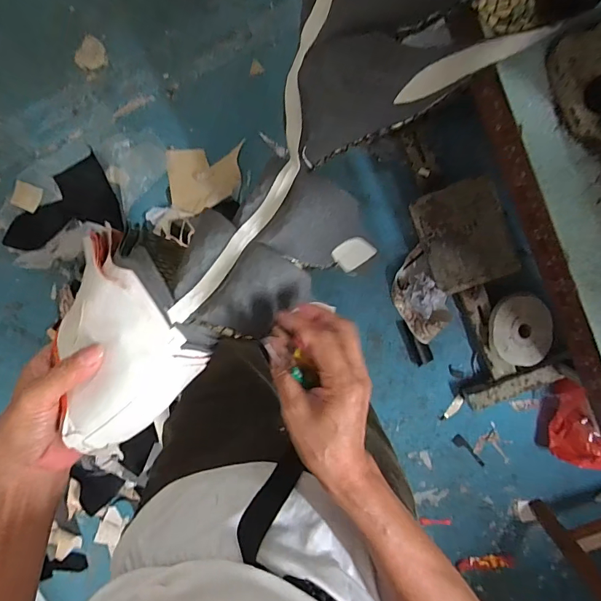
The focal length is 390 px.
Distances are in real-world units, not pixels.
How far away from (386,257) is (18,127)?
1.046m

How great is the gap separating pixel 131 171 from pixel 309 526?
3.265ft

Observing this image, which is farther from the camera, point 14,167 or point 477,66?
point 14,167

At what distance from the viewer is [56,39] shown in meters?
1.012

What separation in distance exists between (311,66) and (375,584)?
395 mm

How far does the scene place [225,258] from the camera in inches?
12.67

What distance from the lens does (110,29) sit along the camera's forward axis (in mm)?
999

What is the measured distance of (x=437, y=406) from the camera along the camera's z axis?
3.603 feet

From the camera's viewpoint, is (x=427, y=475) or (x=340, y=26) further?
(x=427, y=475)

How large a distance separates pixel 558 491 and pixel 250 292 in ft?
3.823

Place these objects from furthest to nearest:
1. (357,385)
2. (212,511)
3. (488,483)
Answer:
1. (488,483)
2. (212,511)
3. (357,385)

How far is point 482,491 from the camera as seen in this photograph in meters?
1.132

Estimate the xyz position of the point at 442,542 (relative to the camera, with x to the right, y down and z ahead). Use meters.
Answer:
(0.421, 0.719, 1.162)

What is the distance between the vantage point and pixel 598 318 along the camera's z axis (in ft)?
1.093

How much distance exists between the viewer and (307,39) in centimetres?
29.1

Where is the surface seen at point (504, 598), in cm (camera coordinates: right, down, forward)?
(62.1, 90.7, 118.9)

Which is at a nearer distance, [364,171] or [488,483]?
[364,171]

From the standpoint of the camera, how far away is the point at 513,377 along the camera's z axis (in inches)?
40.27

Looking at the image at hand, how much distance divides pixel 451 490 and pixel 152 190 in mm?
1200

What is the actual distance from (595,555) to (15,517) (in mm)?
1144

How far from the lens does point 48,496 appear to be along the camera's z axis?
281mm

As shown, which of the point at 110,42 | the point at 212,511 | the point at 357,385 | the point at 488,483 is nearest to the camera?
the point at 357,385

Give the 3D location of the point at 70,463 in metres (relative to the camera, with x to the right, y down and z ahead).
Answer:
(-0.167, 0.118, 0.284)
